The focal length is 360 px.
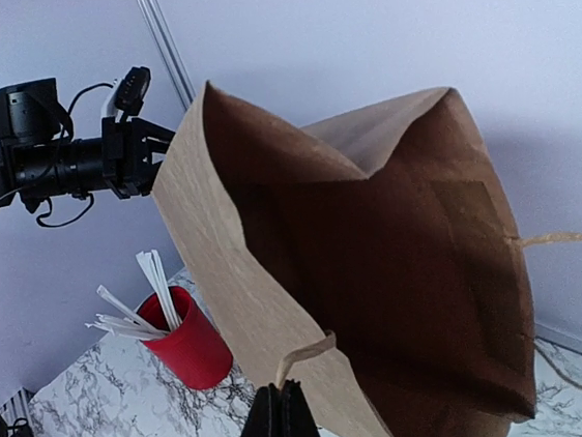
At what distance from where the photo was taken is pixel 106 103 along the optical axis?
343mm

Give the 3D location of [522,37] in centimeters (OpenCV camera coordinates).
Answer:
(23.3, -17.9, 27.4)

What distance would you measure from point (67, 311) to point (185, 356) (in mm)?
398

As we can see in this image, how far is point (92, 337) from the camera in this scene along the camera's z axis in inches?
28.98

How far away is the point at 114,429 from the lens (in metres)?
0.504

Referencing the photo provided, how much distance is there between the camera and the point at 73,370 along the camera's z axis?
25.11 inches

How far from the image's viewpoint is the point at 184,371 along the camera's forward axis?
0.508m

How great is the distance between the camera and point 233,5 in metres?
0.516

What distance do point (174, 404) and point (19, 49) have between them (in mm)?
715

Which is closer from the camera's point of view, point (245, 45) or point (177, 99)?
point (245, 45)

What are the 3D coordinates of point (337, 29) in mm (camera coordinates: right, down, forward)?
(63, -249, 426)

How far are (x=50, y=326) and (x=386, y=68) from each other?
2.722 feet

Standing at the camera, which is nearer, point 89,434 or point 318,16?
point 318,16

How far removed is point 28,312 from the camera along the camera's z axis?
0.613 metres

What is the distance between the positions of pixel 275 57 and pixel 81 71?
40.4cm

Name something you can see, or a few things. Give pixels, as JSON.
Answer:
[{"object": "twine handle", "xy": [309, 347]}]

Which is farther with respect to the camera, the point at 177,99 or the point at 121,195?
the point at 177,99

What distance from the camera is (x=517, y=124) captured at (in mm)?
337
